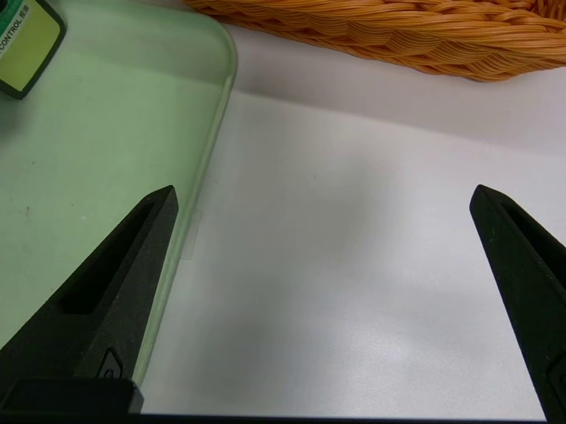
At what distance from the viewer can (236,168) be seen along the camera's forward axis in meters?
0.249

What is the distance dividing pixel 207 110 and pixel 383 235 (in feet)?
0.463

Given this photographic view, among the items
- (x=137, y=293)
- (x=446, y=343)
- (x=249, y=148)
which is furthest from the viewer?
(x=249, y=148)

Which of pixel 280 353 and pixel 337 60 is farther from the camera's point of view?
pixel 337 60

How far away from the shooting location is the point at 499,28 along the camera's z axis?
159mm

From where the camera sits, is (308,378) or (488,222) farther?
(308,378)

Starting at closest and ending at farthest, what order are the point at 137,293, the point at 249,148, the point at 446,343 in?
the point at 137,293 < the point at 446,343 < the point at 249,148

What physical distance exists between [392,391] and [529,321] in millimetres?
155

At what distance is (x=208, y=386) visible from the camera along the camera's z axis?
225mm

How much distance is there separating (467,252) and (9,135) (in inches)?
12.16

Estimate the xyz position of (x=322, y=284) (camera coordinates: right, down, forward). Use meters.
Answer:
(0.024, 0.044, 0.232)

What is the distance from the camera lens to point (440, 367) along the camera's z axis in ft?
0.719

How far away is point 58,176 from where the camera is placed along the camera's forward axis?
0.831 ft

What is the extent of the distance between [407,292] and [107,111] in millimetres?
228

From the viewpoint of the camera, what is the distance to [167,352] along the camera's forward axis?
0.230m

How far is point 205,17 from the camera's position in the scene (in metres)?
0.261

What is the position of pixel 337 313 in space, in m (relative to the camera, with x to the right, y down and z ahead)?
(0.033, 0.061, 0.229)

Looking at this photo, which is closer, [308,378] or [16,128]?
[308,378]

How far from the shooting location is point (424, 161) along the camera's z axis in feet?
0.796

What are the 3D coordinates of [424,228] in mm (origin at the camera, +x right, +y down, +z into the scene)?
(87, 10, 235)

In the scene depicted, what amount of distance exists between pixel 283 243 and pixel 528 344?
163 millimetres

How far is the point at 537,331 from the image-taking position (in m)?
0.082

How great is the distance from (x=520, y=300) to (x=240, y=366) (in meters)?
0.175
